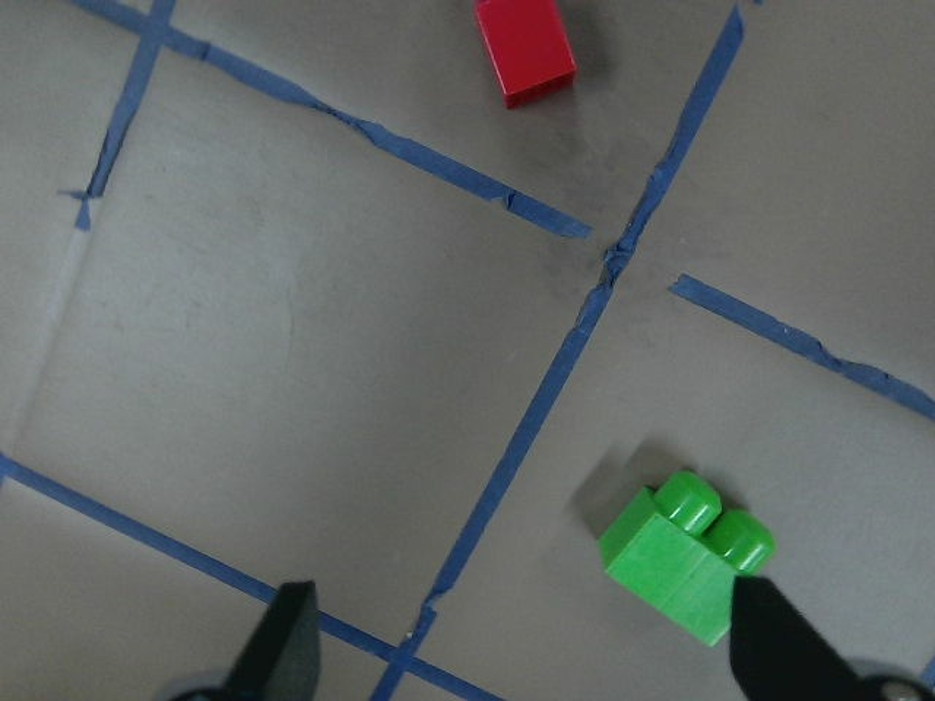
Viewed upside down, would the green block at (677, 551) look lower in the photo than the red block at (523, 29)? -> no
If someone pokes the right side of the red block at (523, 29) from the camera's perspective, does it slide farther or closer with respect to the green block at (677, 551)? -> farther
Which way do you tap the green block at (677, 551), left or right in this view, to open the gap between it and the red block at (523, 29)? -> right
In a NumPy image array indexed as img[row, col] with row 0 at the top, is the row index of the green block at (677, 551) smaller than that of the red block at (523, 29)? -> no
